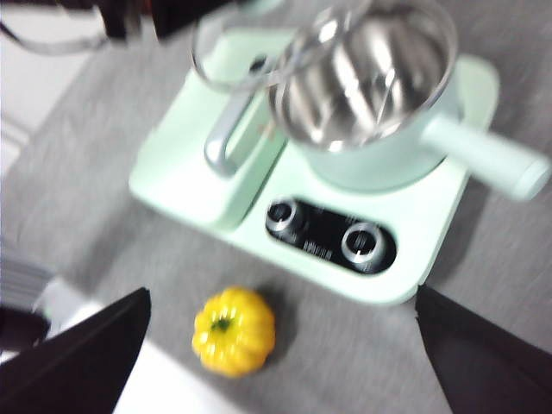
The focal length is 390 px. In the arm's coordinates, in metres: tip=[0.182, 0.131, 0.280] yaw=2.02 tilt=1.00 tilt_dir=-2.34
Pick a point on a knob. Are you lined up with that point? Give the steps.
Knob: at (363, 241)
Where the gripper would land if lowered vertically: (429, 386)
Offset right in the image: about -0.020 m
Offset up in the image: about 0.102 m
Image right, in the arm's axes = (cos(yaw), sin(yaw)) = (cos(2.02), sin(2.02)) = (-0.434, 0.901)
Image up, in the arm's axes = (-sin(yaw), cos(yaw)) = (-0.901, -0.434)
Move = offset right * image right + offset up * image up = -0.020 * (-0.434, 0.901) + 0.102 * (-0.901, -0.434) = (-0.083, -0.062) m
Target = tip + move = (0.182, 0.131) + (-0.083, -0.062) = (0.099, 0.069) m
Distance to move = sqrt((-0.083)^2 + (-0.062)^2) = 0.104 m
Lined up (within 0.02 m)? 0.104 >= 0.02, so no
